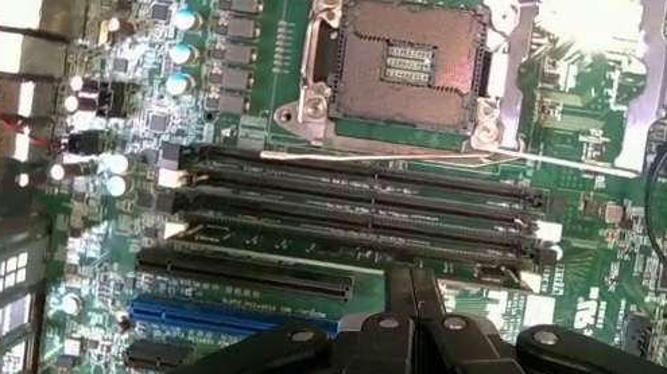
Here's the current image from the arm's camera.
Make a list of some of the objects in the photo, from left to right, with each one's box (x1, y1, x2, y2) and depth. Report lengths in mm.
- black expansion slot: [123, 339, 194, 371], 220 mm
- blue expansion slot: [129, 295, 337, 336], 217 mm
- black memory slot: [136, 248, 353, 301], 216 mm
- black memory slot: [177, 191, 530, 248], 219 mm
- black memory slot: [182, 144, 548, 213], 214 mm
- black memory slot: [185, 213, 555, 270], 210 mm
- black memory slot: [190, 168, 536, 231], 217 mm

